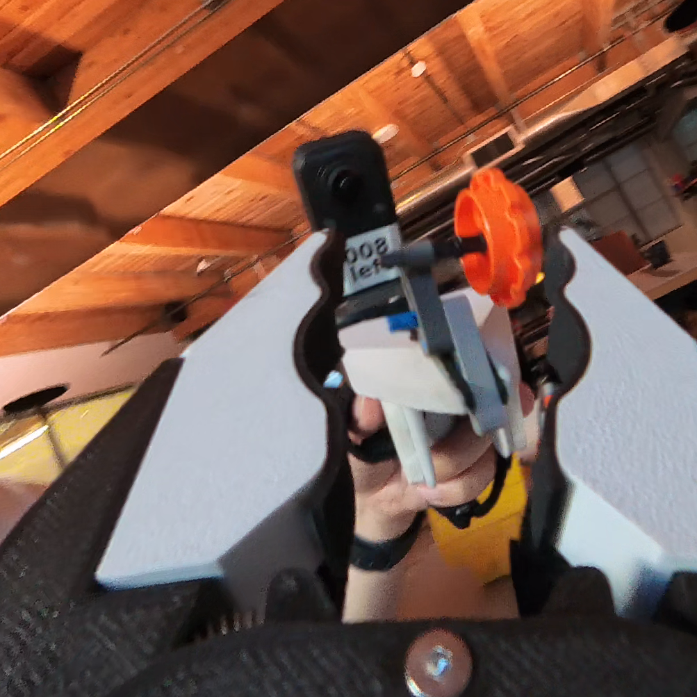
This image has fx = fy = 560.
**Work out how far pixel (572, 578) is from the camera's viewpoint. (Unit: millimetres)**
61

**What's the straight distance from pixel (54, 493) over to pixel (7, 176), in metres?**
4.396

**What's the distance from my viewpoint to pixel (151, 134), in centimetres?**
354.2

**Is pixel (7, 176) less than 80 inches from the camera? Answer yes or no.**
No

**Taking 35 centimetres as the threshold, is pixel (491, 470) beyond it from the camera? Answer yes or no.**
No

